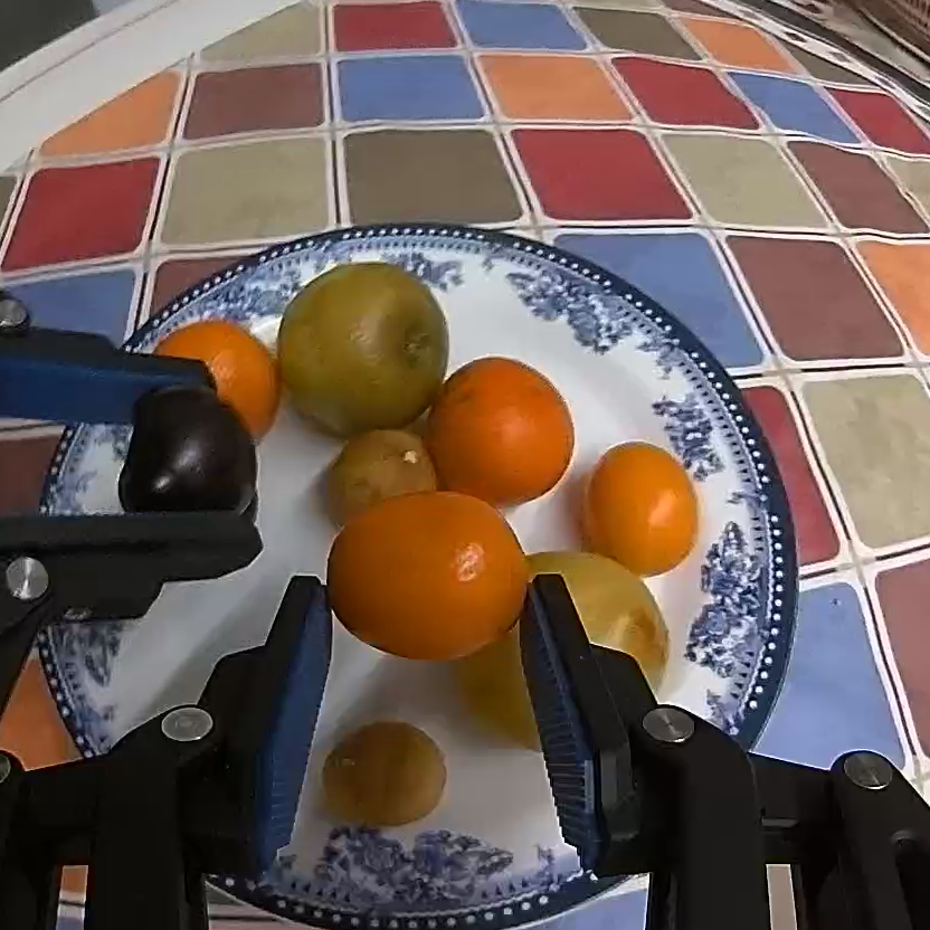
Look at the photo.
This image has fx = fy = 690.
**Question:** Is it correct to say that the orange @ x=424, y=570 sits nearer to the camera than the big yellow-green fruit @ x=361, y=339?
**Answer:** Yes.

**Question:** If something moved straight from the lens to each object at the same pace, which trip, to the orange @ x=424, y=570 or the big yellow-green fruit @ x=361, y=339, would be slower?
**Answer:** The big yellow-green fruit.

